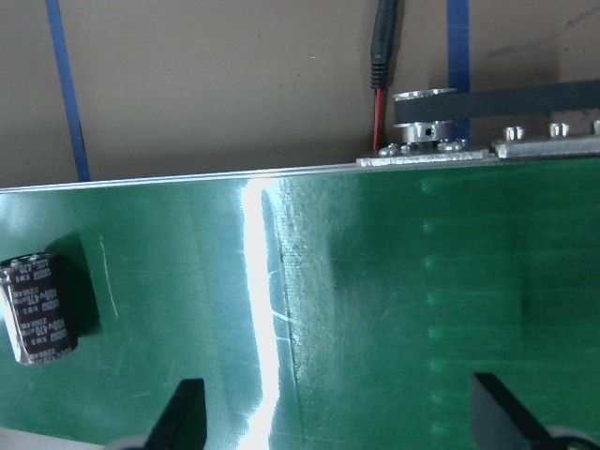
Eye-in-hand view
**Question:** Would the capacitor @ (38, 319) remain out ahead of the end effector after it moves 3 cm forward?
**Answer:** Yep

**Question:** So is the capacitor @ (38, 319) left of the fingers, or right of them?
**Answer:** left

